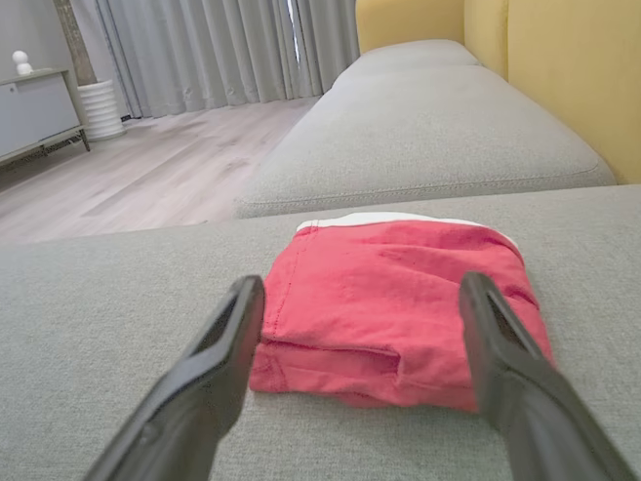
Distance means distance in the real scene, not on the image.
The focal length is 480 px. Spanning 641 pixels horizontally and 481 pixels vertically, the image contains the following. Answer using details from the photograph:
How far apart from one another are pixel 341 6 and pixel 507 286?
12.071ft

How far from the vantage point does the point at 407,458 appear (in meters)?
0.211

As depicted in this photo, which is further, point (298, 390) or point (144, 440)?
point (298, 390)

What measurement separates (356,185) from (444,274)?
42.5cm

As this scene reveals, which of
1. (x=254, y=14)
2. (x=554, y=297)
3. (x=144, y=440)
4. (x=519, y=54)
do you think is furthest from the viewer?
(x=254, y=14)

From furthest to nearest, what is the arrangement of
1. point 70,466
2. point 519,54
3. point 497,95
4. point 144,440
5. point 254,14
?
1. point 254,14
2. point 519,54
3. point 497,95
4. point 70,466
5. point 144,440

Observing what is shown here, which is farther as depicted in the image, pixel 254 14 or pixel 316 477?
pixel 254 14

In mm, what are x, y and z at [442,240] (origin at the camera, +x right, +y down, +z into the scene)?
(76, 0, 295)

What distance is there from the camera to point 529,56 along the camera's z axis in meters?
1.209

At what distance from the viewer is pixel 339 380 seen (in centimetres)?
22.7

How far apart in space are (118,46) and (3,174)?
1557mm

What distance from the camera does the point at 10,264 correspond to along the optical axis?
49.9cm

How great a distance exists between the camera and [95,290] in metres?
0.402

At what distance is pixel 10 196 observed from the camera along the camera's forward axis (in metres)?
2.375

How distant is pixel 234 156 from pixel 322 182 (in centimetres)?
176.8

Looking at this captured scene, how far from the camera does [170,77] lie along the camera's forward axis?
12.931 ft

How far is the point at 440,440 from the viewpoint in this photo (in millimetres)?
216

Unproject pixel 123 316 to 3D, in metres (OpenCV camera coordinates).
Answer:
(-0.141, 0.055, 0.353)

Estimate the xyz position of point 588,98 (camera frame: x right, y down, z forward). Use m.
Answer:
(0.446, -0.238, 0.769)

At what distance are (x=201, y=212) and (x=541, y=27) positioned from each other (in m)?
1.192

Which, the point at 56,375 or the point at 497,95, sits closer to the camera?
the point at 56,375

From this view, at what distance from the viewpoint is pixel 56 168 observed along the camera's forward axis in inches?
110.27

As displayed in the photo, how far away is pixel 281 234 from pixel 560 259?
0.784 ft
